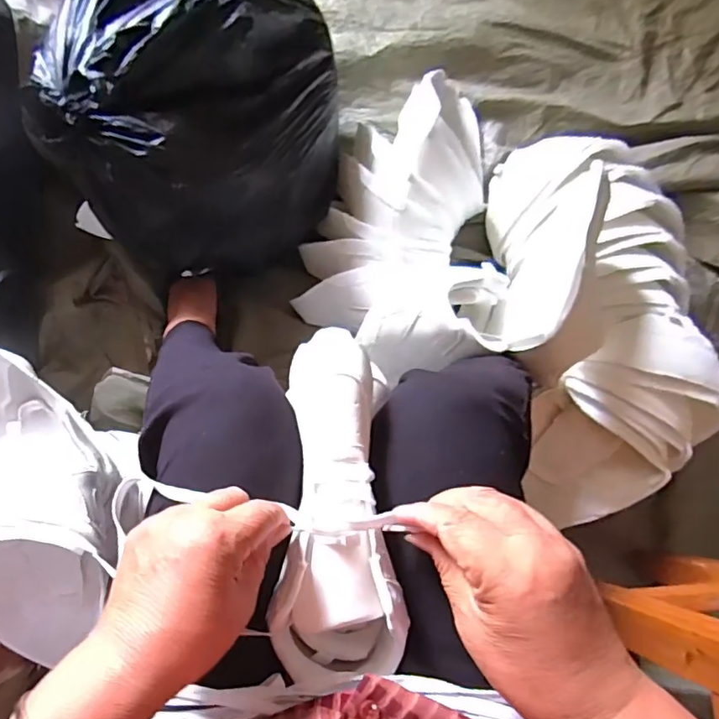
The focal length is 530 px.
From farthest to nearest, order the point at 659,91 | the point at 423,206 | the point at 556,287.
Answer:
the point at 659,91, the point at 423,206, the point at 556,287

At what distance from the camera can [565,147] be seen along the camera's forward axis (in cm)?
81.7

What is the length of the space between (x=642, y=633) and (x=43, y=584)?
572 mm

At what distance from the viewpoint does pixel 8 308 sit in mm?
677

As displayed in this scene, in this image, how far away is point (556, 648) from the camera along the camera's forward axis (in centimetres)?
25.1

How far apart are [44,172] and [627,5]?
2.947 ft

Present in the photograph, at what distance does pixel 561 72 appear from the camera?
0.984m

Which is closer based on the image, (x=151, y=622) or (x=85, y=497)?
(x=151, y=622)

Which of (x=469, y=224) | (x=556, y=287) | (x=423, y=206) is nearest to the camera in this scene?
(x=556, y=287)

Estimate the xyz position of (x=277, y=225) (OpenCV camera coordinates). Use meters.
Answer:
(-0.125, -0.175, 0.776)

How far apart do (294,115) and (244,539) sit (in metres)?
0.616

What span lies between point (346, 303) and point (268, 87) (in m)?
0.271

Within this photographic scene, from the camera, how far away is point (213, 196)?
0.688 m

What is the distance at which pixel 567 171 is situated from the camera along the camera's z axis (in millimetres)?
788

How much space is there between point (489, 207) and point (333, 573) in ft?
2.182

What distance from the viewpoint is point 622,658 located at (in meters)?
0.270

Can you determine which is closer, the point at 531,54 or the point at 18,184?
the point at 18,184

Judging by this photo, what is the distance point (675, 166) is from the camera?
0.916 metres

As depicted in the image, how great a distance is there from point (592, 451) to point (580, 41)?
2.094 ft

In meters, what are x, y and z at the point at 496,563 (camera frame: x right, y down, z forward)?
(0.064, 0.102, 0.263)

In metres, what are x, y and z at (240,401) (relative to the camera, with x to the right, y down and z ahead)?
(-0.086, 0.031, 0.362)

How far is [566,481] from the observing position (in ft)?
2.548

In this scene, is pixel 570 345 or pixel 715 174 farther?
pixel 715 174
